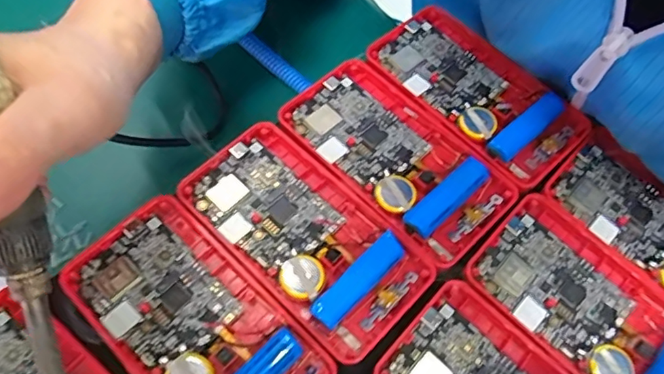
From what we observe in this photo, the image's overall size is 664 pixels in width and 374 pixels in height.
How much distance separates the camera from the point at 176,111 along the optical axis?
1.112 ft

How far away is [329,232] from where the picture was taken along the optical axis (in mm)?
251

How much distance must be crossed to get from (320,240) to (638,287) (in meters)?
0.154

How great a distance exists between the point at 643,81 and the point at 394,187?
0.383ft

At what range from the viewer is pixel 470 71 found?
30.3 cm

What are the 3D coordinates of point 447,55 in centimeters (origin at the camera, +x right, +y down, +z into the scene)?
(6.8, -7.7, 30.7)

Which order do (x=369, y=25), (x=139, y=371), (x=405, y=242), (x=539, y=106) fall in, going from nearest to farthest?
(x=139, y=371)
(x=405, y=242)
(x=539, y=106)
(x=369, y=25)

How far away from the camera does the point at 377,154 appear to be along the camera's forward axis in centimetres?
27.4

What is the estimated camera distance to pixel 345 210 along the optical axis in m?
0.258

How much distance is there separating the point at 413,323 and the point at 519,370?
0.167ft

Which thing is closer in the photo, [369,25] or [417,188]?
[417,188]

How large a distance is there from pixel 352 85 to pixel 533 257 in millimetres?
132

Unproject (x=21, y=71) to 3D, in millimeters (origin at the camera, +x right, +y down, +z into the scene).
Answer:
(-102, -38, 171)

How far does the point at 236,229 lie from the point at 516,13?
0.182 metres

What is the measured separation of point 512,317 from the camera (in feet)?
0.791

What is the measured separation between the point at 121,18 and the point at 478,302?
0.202 metres

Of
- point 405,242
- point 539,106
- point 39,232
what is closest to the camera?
point 39,232

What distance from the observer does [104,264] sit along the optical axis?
24.0cm

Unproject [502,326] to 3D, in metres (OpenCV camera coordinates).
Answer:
(0.078, 0.064, 0.239)

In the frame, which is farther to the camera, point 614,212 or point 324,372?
point 614,212

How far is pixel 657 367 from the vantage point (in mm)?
232

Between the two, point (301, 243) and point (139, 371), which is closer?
point (139, 371)

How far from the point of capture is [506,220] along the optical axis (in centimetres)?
25.6
